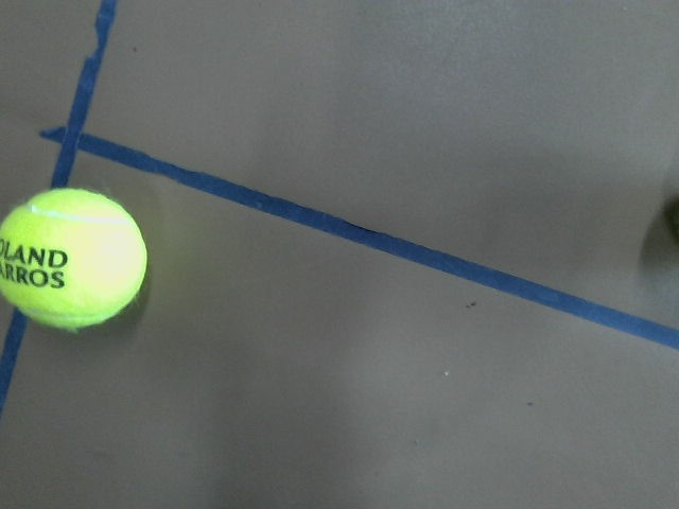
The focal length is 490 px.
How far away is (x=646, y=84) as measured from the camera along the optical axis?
261 millimetres

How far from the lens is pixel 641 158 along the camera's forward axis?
263 millimetres

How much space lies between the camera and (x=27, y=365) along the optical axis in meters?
0.289

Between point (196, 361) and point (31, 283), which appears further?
point (196, 361)

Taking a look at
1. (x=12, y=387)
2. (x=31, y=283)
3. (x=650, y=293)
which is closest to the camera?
(x=31, y=283)

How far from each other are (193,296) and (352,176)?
4.48 inches

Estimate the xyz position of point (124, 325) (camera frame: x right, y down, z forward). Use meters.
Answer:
(-0.125, 0.042, 0.285)

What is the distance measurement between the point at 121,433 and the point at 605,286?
0.289 m

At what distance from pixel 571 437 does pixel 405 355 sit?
0.104 m

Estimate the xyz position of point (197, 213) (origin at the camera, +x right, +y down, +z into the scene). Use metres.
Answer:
(-0.081, -0.022, 0.278)

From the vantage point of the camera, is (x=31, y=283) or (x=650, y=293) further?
(x=650, y=293)

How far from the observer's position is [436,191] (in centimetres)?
27.0

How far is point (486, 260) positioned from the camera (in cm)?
27.2

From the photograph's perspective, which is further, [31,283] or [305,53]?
[305,53]

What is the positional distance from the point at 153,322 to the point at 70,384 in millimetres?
63

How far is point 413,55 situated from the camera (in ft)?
0.873

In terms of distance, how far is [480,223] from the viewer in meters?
0.270

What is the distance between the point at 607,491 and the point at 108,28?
384 mm

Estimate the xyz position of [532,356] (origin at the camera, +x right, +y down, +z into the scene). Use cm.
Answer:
(10.7, 5.8, 27.4)

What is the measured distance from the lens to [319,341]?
0.280m

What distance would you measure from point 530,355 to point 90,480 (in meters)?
0.268

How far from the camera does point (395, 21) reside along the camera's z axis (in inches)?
10.45

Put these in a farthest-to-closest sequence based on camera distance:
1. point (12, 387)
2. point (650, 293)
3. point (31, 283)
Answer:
point (12, 387)
point (650, 293)
point (31, 283)
